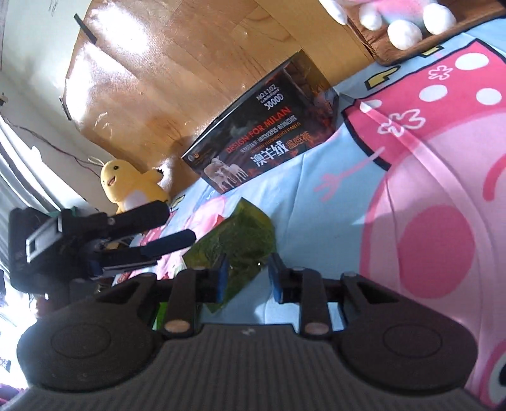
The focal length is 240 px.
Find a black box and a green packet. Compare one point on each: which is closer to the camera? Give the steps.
Black box: at (287, 114), depth: about 21.2 cm
Green packet: at (246, 237), depth: about 16.6 cm
Depths: 16.6 < 21.2
Answer: green packet
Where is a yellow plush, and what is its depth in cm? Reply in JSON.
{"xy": [129, 189], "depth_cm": 55.8}
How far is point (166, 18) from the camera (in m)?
0.34
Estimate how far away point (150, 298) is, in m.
0.07
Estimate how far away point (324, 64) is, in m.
0.35
